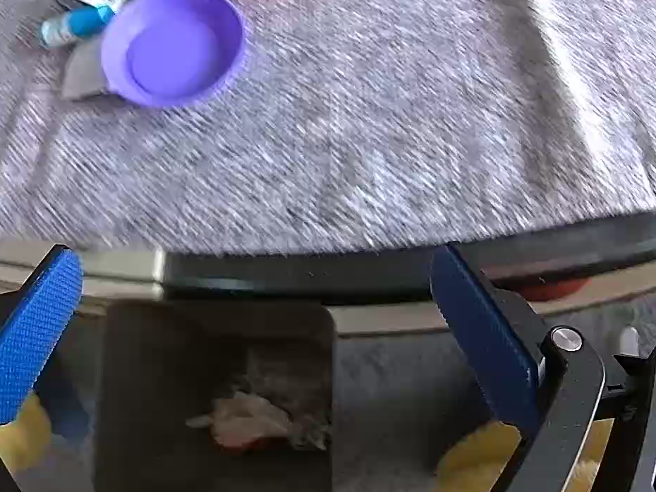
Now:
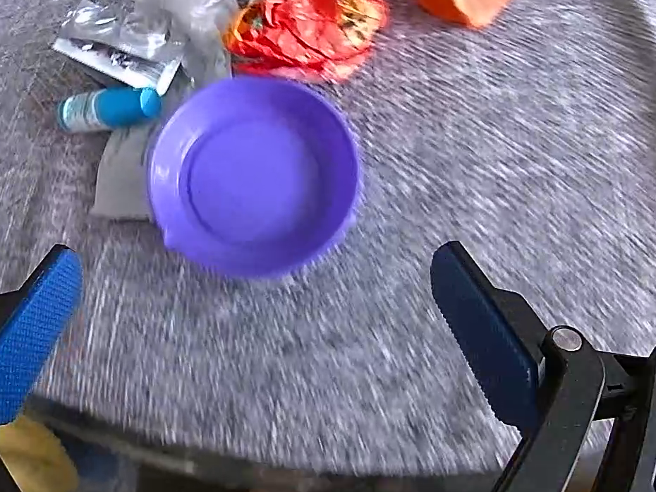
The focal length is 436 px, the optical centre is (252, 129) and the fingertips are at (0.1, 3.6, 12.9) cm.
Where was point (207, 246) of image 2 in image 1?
[141, 98]
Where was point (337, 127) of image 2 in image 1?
[232, 14]
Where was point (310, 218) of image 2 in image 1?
[210, 71]
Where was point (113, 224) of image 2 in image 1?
[74, 103]
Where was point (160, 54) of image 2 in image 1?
out of view
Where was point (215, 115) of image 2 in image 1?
[149, 16]
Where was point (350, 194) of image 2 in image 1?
[237, 50]
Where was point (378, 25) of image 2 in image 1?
out of view
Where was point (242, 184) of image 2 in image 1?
[166, 57]
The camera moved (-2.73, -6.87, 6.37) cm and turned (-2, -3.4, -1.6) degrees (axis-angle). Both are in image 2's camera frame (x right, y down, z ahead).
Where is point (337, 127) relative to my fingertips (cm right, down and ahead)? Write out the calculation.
Same point in image 1: (232, 14)
Lens distortion: small
Corrected for the turn = (232, 14) rotated by (2, 3.4, 1.6) degrees = (261, -3)
Parallax in y = -3 - 127 = -130 px
Pixels from centre = -3 - 129 = -132 px
Depth = (focal length * move down - pixels from centre * move ahead) / parallax = (436 * (-6.87) - (-132) * 6.37) / (-130) = (-2995.32 - (-840.84)) / (-130) = -2154.48 / (-130) = 16.6 cm
Right of the camera = (x - centre x) * depth / focal length = (337 - 252) * 16.6 / 436 = 3.2 cm
Down from the camera = (y - centre y) * depth / focal length = (127 - 129) * 16.6 / 436 = -0.1 cm
From the fingertips = (right, down, depth) - fingertips = (3.2, -0.1, 16.6) - (0.1, 3.6, 12.9) = (3.1, -3.7, 3.7) cm
Between the fingers? no
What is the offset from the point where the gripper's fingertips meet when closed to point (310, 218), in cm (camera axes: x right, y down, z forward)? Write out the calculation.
Same point in image 1: (210, 71)
Lens distortion: small
Corrected for the turn = (210, 71) rotated by (2, 3.4, 1.6) degrees = (238, 55)
Parallax in y = 55 - 218 = -163 px
Pixels from centre = 55 - 129 = -74 px
Depth = (focal length * move down - pixels from centre * move ahead) / parallax = (436 * (-6.87) - (-74) * 6.37) / (-163) = (-2995.32 - (-471.38)) / (-163) = -2523.94 / (-163) = 15.5 cm
Right of the camera = (x - centre x) * depth / focal length = (310 - 252) * 15.5 / 436 = 2.1 cm
Down from the camera = (y - centre y) * depth / focal length = (218 - 129) * 15.5 / 436 = 3.2 cm
From the fingertips = (right, down, depth) - fingertips = (2.1, 3.2, 15.5) - (0.1, 3.6, 12.9) = (2.0, -0.4, 2.6) cm
Between the fingers? no
